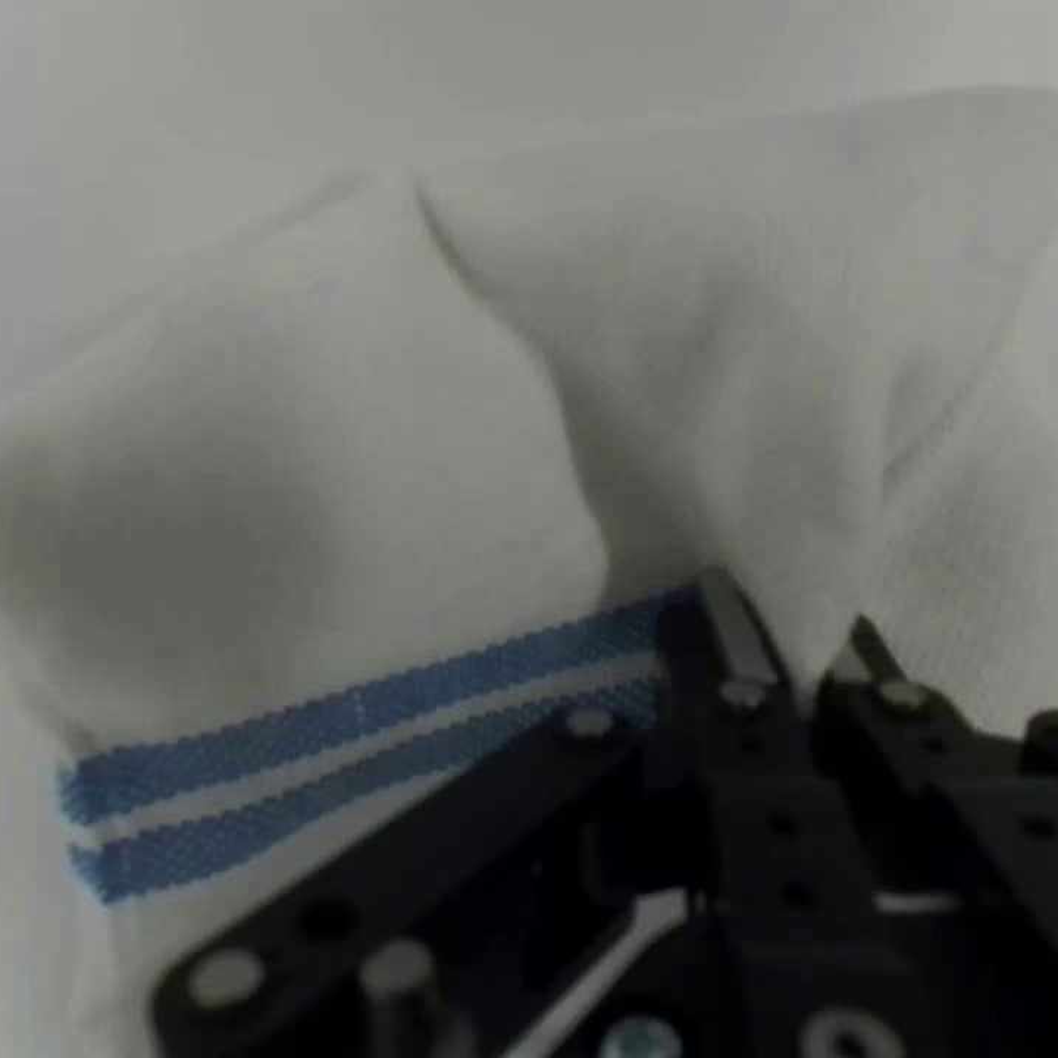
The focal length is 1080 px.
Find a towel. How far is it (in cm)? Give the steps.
Position in the image: (570, 372)
Opposite edges: (24, 698), (1005, 331)
Apparent span = √((1005 − 24)² + (698 − 331)²) = 1047 px
Real span ≈ 15.3 cm
Depth = focal length × real span ÷ apparent span = 1080 × 15.3 ÷ 1047 = 15.8 cm
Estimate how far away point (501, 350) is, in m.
0.16
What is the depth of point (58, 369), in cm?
14.6
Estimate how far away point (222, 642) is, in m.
0.16
